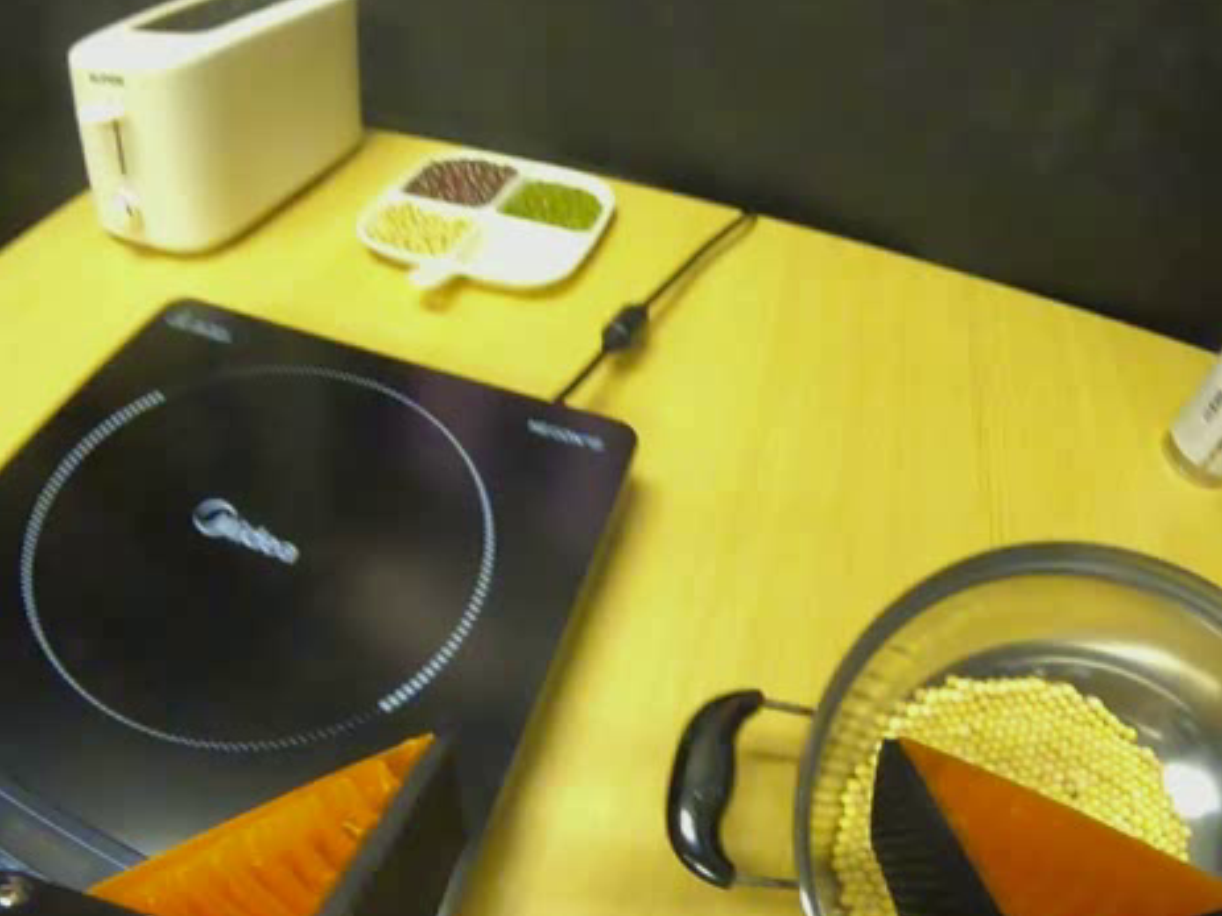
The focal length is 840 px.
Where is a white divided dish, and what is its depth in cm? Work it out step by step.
Location: (484, 220)
Edges: (360, 221), (611, 221)
Apparent size = 611 - 360 = 251 px
Real size ~ 17.6 cm
Distance = focal length * real size / apparent size = 840 * 17.6 / 251 = 58.9 cm
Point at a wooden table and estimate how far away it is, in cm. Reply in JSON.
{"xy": [806, 439], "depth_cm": 45.6}
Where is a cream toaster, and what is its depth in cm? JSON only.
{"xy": [212, 109], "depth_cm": 44.9}
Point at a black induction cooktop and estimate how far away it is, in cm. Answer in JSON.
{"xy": [225, 595], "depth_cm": 27.7}
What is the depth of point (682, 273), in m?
0.54
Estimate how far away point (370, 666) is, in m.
0.27
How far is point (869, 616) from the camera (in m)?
0.37
